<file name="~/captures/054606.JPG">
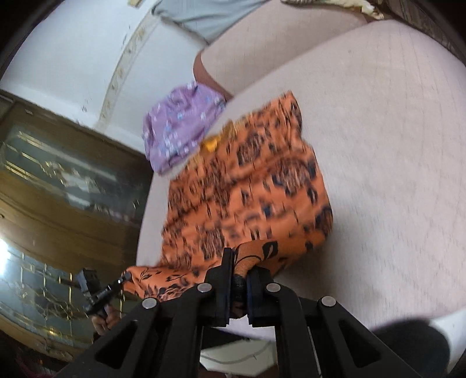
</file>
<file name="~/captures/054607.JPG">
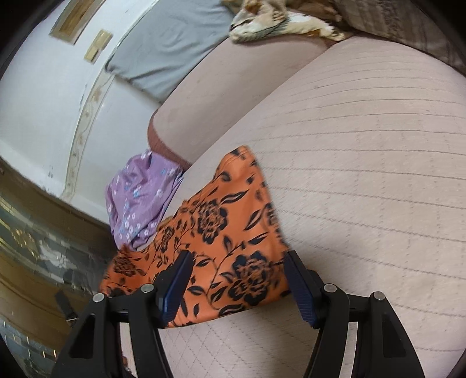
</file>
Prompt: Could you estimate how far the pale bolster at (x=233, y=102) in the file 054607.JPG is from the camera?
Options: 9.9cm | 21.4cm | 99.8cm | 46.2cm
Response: 46.2cm

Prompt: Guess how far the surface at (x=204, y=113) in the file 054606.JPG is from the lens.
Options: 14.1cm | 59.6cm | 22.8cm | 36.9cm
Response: 59.6cm

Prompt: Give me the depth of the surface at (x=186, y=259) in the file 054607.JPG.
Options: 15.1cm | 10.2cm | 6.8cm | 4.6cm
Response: 10.2cm

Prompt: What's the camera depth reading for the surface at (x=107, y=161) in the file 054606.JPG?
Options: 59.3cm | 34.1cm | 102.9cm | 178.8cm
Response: 102.9cm

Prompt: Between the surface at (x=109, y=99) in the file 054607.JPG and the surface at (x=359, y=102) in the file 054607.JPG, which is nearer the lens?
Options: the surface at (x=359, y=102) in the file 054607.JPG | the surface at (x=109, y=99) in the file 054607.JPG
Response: the surface at (x=359, y=102) in the file 054607.JPG

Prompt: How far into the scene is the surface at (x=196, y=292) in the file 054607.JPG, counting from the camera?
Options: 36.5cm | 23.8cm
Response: 23.8cm

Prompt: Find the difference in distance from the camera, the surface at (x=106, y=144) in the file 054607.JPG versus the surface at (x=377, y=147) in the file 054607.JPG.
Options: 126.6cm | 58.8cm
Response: 58.8cm

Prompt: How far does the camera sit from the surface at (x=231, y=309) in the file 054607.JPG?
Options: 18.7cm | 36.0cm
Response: 18.7cm

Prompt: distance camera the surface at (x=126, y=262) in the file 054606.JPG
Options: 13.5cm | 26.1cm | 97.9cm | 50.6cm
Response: 97.9cm

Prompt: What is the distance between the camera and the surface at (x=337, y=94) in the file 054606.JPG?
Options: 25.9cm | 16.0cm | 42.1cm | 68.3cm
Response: 25.9cm

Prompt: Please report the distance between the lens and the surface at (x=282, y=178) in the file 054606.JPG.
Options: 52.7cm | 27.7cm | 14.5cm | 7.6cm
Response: 27.7cm

